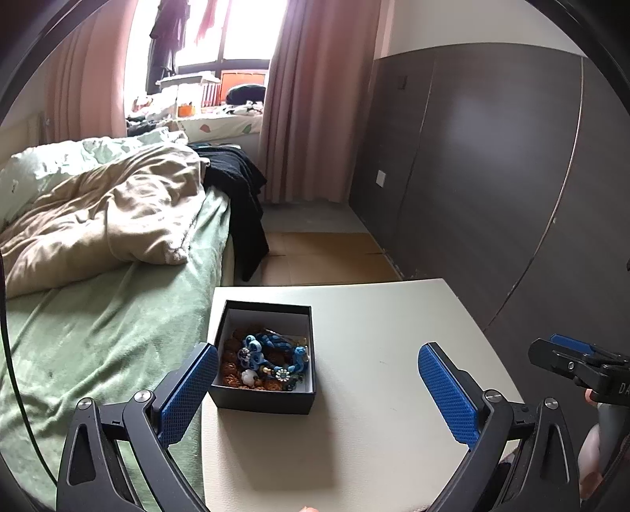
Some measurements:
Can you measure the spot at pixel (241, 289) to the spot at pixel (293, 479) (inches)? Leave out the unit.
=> 11.2
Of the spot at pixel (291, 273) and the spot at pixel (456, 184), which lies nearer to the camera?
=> spot at pixel (456, 184)
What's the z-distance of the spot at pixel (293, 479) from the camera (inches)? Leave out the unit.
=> 6.8
